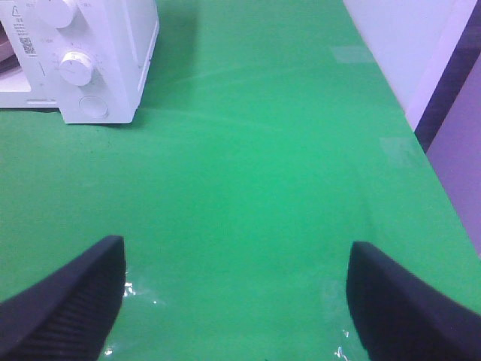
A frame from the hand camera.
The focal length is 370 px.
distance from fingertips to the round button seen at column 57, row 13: 14.9in.
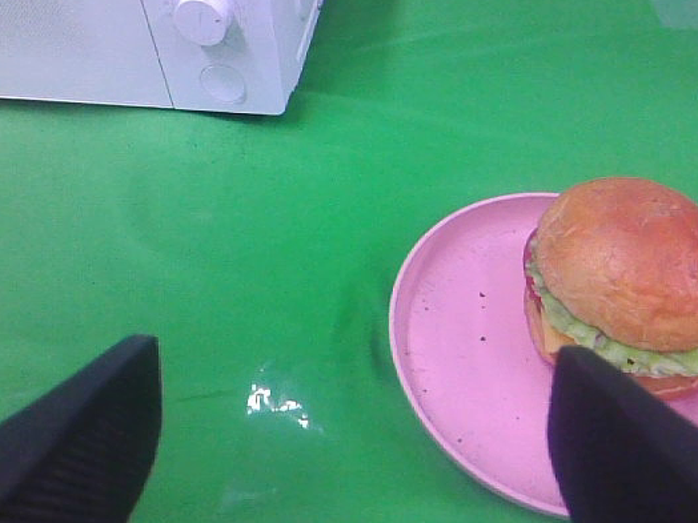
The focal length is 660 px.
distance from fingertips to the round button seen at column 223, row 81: 16.8in.
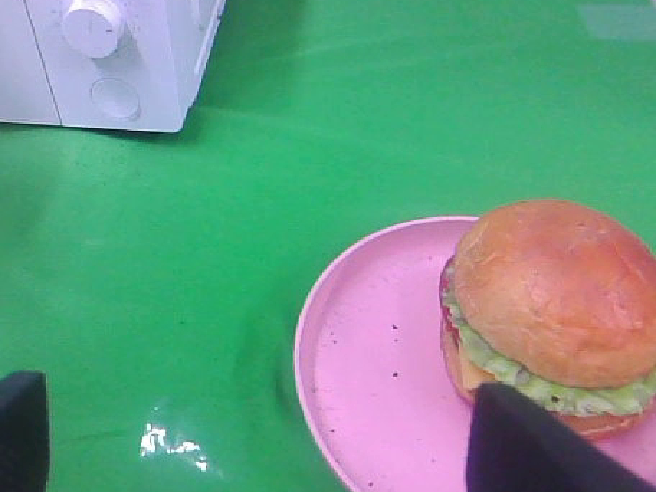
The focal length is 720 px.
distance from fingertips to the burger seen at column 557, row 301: 10.1in.
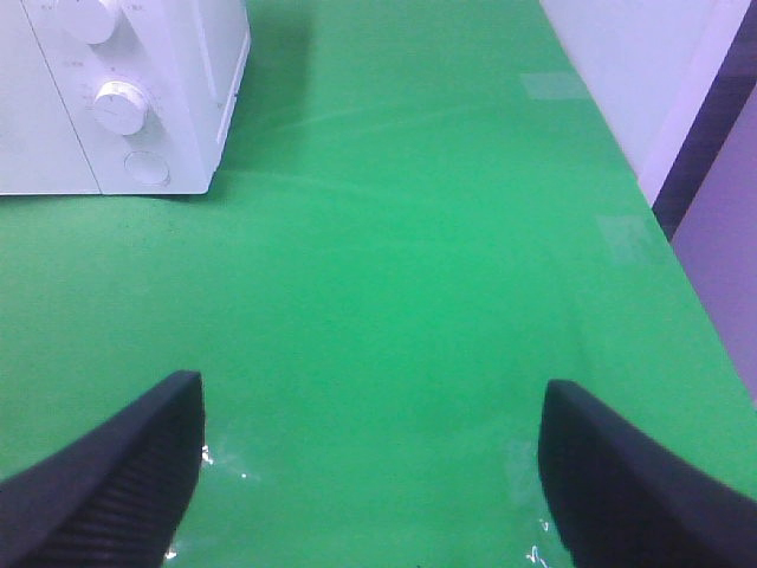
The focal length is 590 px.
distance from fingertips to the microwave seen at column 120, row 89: 15.6in.
